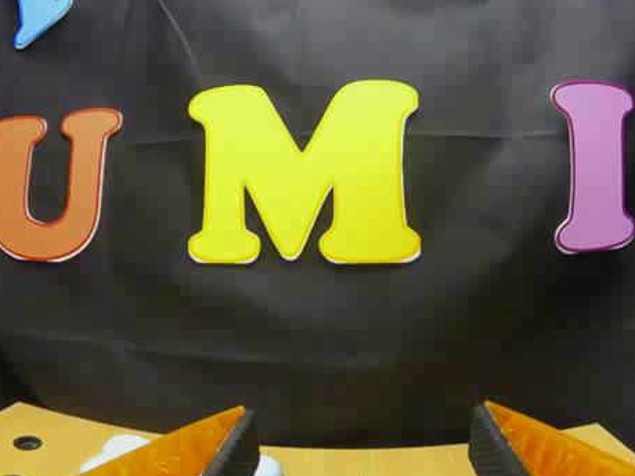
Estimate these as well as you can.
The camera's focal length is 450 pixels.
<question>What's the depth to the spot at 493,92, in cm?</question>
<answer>Roughly 56.3 cm from the viewpoint.</answer>
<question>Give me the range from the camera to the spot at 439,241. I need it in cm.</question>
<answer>Approximately 57.3 cm.</answer>
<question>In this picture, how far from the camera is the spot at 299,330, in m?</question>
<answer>The camera is 0.592 m from the spot at 299,330.</answer>
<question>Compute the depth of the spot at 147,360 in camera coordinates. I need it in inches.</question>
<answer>Looks like 24.4 in.</answer>
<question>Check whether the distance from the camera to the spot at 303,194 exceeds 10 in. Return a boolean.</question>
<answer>true</answer>
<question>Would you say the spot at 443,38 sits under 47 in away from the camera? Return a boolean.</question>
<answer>true</answer>
